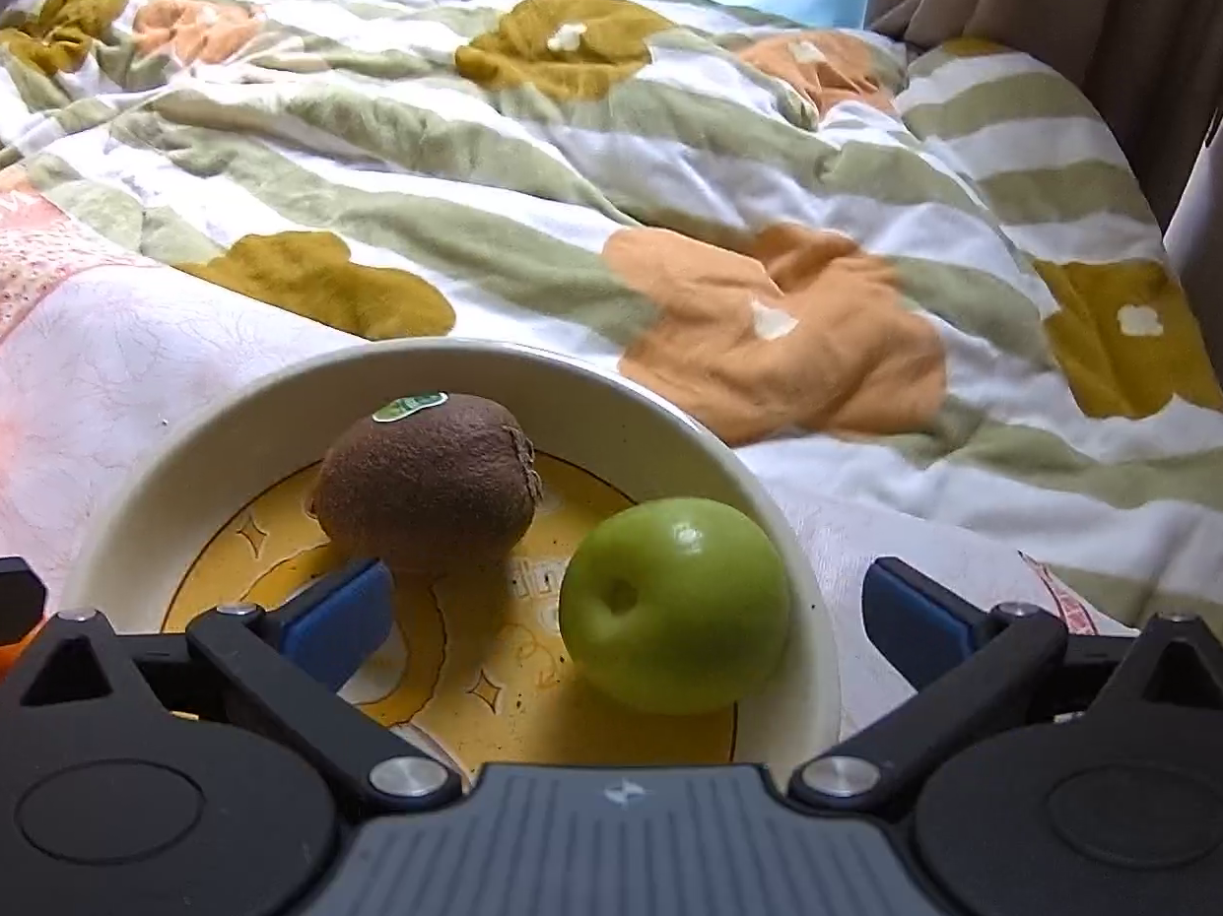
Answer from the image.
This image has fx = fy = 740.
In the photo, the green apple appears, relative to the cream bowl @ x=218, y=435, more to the right.
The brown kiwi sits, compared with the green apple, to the left in the photo.
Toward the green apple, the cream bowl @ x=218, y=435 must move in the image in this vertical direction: down.
